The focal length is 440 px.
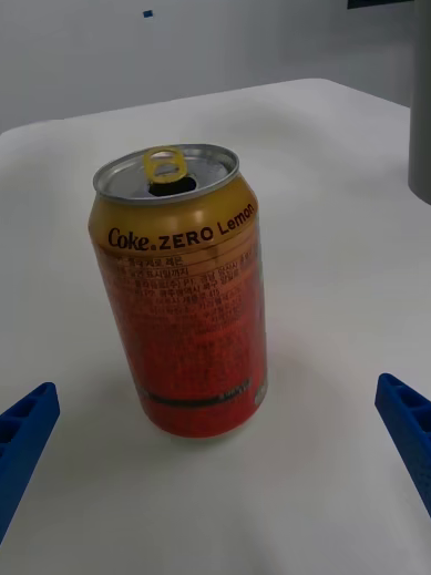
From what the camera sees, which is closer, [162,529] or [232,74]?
[162,529]

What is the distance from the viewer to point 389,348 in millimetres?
244

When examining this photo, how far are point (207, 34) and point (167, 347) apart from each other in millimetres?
1376

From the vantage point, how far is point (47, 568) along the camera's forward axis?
164mm

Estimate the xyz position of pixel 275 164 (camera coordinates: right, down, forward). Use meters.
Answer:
(0.068, -0.141, 0.490)

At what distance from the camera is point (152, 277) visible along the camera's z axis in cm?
15.0

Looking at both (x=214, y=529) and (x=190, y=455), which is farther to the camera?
(x=190, y=455)

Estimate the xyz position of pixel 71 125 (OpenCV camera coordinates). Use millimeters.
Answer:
(-236, -265, 699)

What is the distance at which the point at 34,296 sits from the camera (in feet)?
1.008

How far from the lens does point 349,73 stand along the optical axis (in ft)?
4.807

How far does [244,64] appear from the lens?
1364mm

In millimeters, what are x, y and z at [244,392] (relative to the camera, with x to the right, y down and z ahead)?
(13, 46, 195)

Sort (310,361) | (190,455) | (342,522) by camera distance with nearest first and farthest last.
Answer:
(342,522)
(190,455)
(310,361)

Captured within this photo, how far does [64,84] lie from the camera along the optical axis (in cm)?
127.6

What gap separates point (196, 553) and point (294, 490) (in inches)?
1.80

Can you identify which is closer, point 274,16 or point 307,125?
point 307,125

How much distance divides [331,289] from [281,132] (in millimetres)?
366

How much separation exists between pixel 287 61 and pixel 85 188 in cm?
118.2

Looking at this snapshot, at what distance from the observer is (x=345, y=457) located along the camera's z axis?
0.193 m

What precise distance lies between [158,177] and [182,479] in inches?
4.97

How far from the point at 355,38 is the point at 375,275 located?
1419 mm

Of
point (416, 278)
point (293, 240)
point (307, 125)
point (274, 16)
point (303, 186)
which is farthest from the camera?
point (274, 16)

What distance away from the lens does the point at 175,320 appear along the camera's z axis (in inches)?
6.31
